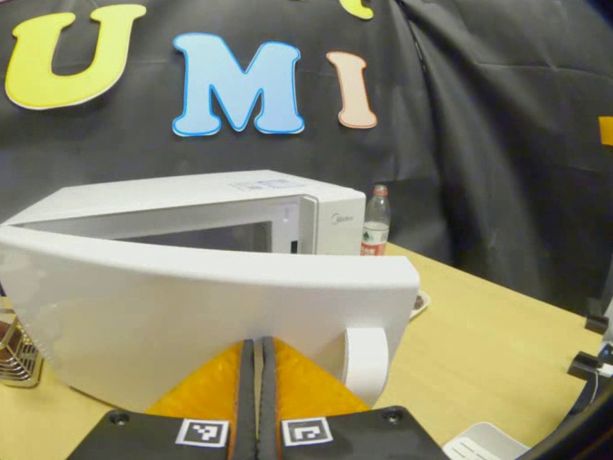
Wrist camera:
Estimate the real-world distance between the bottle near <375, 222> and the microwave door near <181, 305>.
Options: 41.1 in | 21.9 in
21.9 in
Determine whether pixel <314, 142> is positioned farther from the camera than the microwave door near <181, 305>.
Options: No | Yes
Yes
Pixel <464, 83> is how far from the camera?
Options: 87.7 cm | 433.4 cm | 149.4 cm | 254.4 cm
87.7 cm
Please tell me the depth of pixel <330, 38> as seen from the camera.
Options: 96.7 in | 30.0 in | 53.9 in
30.0 in
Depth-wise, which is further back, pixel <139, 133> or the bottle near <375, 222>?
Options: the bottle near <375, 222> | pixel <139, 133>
the bottle near <375, 222>
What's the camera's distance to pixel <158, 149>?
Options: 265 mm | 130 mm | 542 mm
542 mm
